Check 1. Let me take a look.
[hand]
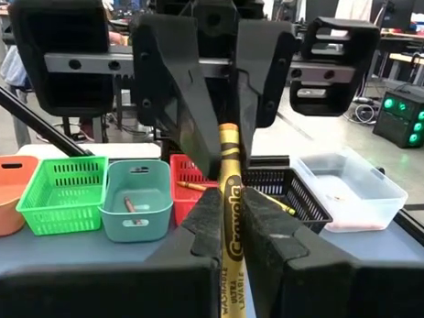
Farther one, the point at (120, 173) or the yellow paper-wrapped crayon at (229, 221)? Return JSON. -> {"result": "point at (120, 173)"}
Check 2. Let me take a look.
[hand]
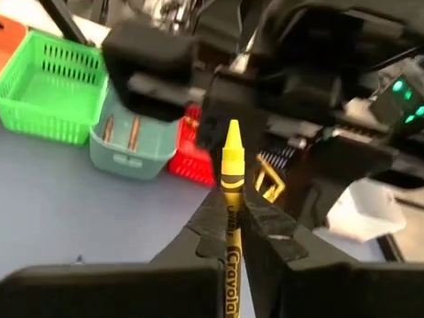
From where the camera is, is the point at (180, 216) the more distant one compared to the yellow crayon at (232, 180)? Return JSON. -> {"result": true}
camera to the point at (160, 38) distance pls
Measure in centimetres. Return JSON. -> {"result_cm": 13}
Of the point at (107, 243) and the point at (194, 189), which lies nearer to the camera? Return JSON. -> {"result": "point at (107, 243)"}
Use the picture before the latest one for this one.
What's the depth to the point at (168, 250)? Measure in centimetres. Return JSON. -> {"result_cm": 6}
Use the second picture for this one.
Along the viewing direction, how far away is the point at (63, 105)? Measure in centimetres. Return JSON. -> {"result_cm": 40}
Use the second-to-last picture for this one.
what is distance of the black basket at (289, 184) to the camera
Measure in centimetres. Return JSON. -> {"result_cm": 54}
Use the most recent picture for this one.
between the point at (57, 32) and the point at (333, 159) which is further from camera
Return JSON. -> {"result": "point at (57, 32)"}
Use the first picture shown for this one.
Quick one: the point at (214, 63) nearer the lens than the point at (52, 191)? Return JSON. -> {"result": true}
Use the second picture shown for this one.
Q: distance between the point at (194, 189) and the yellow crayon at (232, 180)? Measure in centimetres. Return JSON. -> {"result_cm": 31}
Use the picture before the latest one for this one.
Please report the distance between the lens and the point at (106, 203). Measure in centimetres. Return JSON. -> {"result_cm": 44}
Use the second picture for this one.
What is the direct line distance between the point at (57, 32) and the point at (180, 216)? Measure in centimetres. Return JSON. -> {"result_cm": 38}
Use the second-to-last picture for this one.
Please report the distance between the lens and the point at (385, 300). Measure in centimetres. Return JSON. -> {"result_cm": 4}
